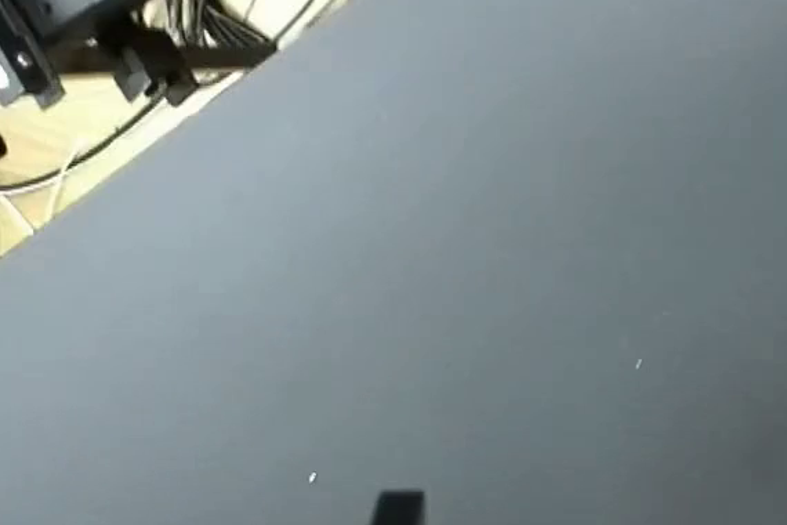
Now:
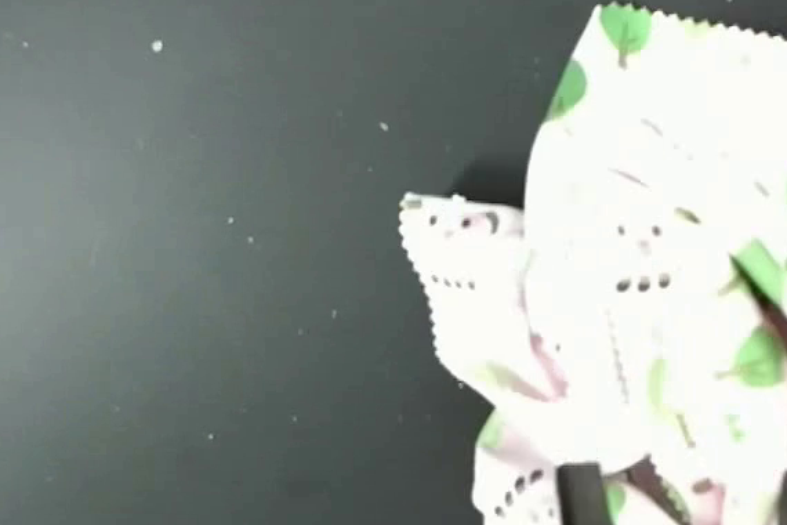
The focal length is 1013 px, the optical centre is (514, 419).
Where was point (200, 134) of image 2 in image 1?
out of view
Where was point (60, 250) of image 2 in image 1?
[749, 324]
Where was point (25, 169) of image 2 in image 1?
[753, 275]
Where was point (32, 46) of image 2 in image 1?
out of view
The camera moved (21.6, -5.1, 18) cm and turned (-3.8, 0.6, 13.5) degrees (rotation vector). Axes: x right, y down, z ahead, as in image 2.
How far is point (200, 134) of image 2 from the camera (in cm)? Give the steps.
Same point in image 1: out of view, so can't triangulate
Depth by eye ≈ 26.3 cm
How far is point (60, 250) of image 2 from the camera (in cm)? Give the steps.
Same point in image 1: (749, 324)
Lens distortion: small
With the camera's turn undone = (749, 324) rotated by (3.8, -0.6, -13.5) degrees = (703, 205)
Parallax in x = 703 - 60 = 643 px
Pixels from centre = 703 - 514 = 189 px
Depth = (focal length * move right - pixels from centre * move ahead) / parallax = (1013 * 21.6 - 189 * 18) / 643 = (21880.8 - 3402) / 643 = 18478.8 / 643 = 28.7 cm
